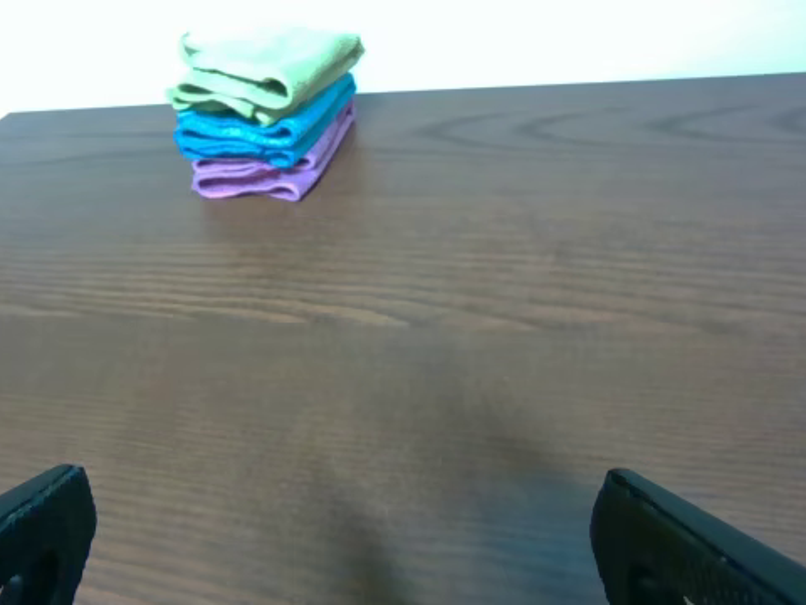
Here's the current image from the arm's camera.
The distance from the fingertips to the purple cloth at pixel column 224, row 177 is 38.9 cm.
